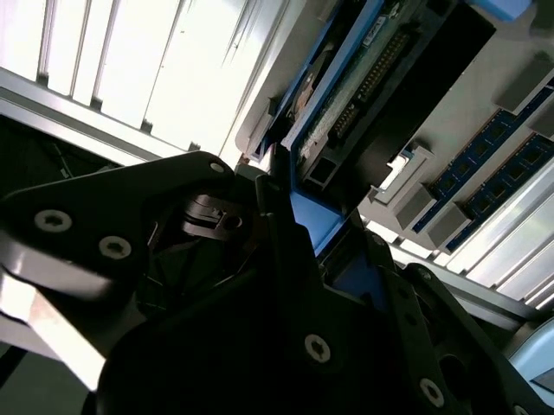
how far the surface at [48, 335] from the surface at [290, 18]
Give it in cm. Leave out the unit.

22.6

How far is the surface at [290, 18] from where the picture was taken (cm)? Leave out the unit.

22.6

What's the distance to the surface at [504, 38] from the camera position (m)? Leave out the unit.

0.224

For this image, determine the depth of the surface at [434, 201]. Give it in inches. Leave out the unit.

10.2

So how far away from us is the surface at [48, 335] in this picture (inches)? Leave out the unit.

2.6

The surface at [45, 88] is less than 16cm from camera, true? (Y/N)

N

